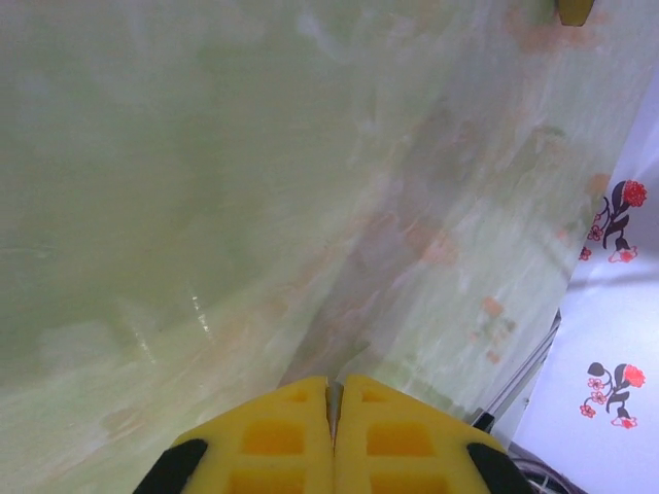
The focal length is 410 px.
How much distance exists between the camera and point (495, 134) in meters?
0.19

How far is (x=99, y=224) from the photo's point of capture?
7.8 cm

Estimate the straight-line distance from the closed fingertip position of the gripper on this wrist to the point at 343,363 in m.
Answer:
0.07

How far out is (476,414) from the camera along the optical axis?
40.6 centimetres

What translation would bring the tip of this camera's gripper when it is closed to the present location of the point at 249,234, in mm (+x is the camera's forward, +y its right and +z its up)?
(10, -22, 33)

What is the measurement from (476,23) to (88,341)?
6.08 inches

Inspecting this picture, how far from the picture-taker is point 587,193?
1.273ft

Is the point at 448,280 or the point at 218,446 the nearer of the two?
the point at 218,446

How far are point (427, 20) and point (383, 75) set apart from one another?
0.080 feet

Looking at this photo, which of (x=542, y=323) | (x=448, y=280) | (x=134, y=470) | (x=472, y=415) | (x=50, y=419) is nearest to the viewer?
(x=50, y=419)

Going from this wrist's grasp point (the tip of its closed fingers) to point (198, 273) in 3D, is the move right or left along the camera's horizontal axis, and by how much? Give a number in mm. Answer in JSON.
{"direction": "left", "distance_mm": 33}

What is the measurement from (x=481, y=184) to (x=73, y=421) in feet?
0.61

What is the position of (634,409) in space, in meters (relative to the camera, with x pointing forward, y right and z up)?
(0.544, 0.414, -0.220)

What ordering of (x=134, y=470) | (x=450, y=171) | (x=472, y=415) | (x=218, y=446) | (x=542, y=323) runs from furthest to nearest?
(x=542, y=323) > (x=472, y=415) > (x=450, y=171) > (x=134, y=470) > (x=218, y=446)

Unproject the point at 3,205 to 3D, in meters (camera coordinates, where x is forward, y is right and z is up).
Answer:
(0.066, -0.053, 0.007)

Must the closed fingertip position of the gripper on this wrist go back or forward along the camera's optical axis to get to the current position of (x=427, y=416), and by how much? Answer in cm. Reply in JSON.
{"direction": "back", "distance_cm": 2.4}

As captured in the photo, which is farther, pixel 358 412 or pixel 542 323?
pixel 542 323

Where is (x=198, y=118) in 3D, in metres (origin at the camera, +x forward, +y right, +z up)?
(0.084, -0.027, 0.027)

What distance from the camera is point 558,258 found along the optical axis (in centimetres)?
40.6

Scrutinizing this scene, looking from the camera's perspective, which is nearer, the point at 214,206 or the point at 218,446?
the point at 218,446

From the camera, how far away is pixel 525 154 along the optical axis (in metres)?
0.23

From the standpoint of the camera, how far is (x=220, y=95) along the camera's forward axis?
0.09m

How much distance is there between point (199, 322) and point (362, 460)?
0.200 feet

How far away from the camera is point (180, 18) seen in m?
0.07

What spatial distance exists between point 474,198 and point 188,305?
150 millimetres

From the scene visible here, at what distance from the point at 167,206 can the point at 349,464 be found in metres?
0.06

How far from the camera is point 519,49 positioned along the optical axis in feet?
0.57
